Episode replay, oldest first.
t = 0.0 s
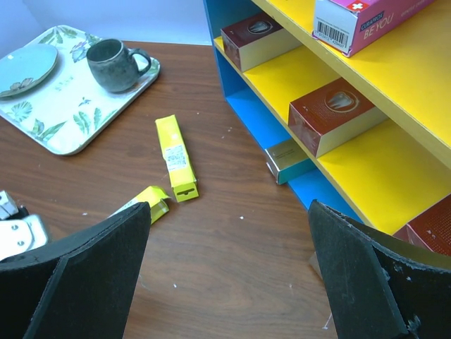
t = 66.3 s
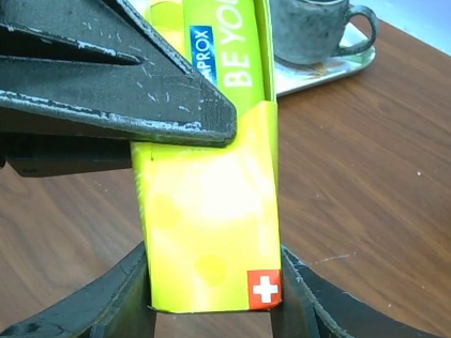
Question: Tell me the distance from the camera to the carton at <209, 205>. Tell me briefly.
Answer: Somewhere near 124 mm.

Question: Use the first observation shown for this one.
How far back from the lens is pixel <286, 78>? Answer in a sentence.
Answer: The depth is 379 mm.

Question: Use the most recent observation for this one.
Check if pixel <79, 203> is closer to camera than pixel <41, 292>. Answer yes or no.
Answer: no

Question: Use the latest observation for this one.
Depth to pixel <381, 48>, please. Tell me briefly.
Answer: Around 573 mm.

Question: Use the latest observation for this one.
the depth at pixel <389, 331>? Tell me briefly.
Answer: Around 69 mm.

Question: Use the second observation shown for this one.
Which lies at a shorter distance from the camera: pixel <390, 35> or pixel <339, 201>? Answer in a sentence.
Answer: Pixel <339, 201> is closer.

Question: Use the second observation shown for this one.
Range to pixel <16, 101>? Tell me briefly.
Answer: Looks like 108 mm.

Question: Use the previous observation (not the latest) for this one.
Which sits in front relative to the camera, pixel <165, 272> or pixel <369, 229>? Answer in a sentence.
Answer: Pixel <369, 229> is closer to the camera.

